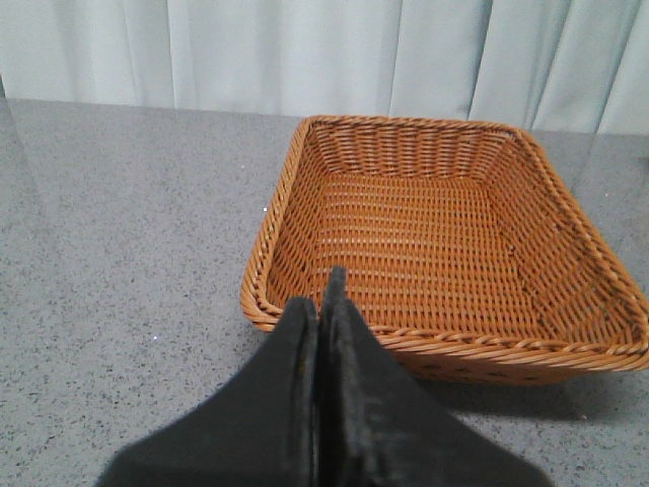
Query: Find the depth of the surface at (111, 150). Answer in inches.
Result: I'd say 24 in.
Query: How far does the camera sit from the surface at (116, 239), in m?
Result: 0.45 m from the camera.
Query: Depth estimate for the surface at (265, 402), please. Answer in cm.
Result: Looks like 7 cm.
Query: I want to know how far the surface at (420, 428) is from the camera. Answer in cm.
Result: Roughly 6 cm.
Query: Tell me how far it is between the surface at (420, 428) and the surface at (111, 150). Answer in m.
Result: Just about 0.62 m.
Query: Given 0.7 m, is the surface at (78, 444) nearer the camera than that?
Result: Yes.
